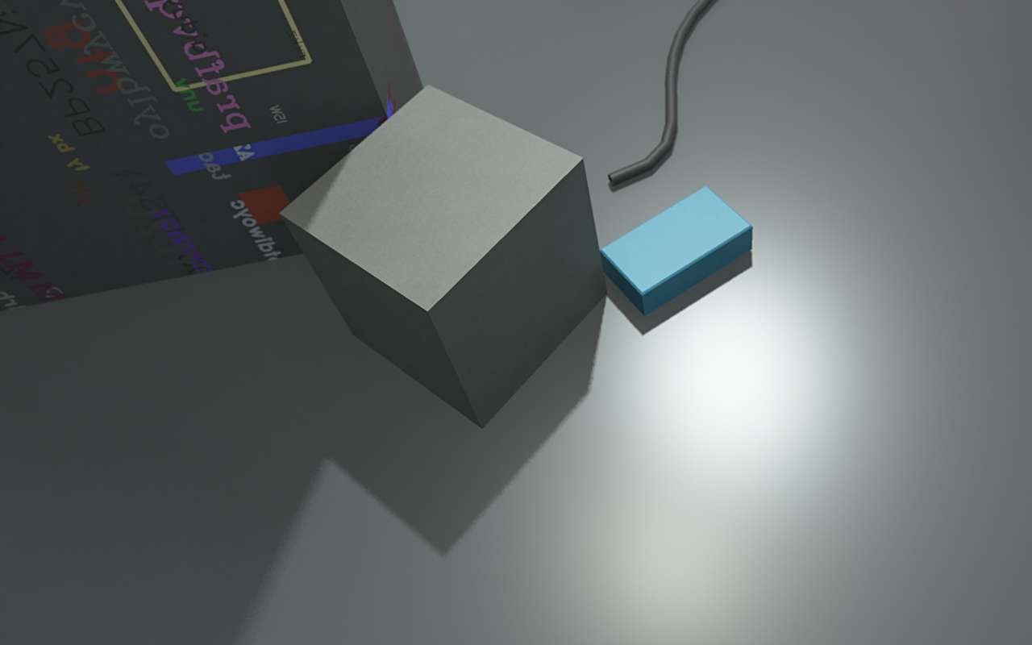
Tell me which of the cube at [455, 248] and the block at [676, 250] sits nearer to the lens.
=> the cube
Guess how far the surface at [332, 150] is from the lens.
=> 23 centimeters
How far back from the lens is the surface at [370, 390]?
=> 23 centimeters
